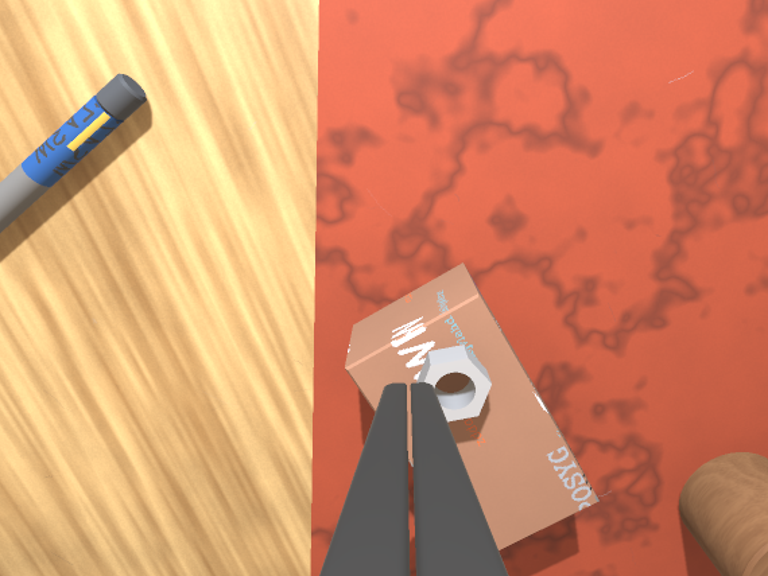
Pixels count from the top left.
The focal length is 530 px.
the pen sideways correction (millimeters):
left: 114
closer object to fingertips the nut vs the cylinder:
nut
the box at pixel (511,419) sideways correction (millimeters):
right: 34
